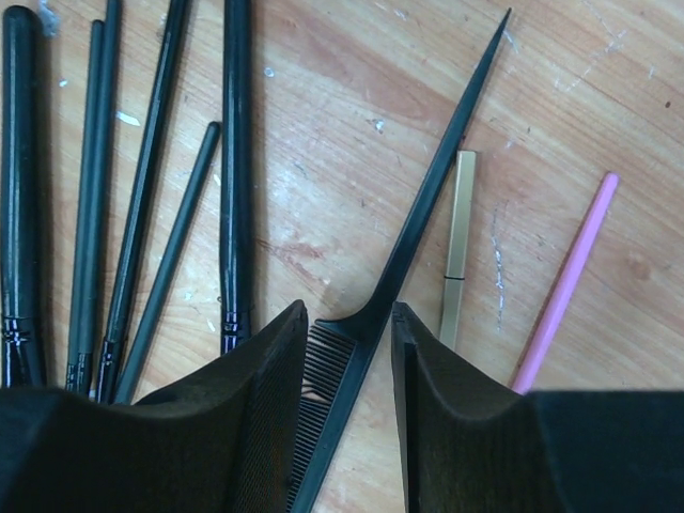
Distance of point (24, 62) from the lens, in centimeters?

Roughly 15.7 cm

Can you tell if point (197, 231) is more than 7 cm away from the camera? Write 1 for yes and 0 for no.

1

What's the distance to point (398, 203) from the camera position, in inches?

Roughly 5.9 in

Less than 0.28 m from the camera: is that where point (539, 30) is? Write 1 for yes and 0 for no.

1

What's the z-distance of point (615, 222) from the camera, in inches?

Roughly 5.4 in

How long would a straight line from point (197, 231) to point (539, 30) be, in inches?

Roughly 5.0 in

